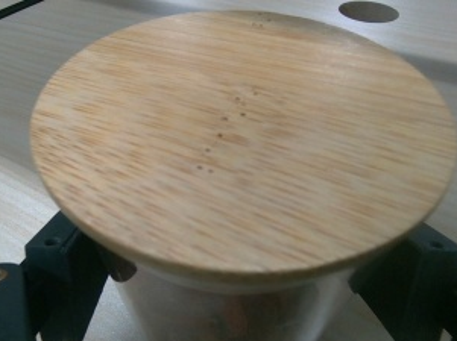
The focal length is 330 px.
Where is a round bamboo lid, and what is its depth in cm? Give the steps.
Position in the image: (243, 138)
Edge pixels: (32, 149), (456, 149)
Size in the image = 456 - 32 = 424 px
True size ≈ 7.6 cm
Distance from the camera = focal length * true size / size in the image = 330 * 7.6 / 424 = 5.9 cm
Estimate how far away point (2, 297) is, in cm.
5.9
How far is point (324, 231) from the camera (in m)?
0.048
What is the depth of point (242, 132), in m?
0.062
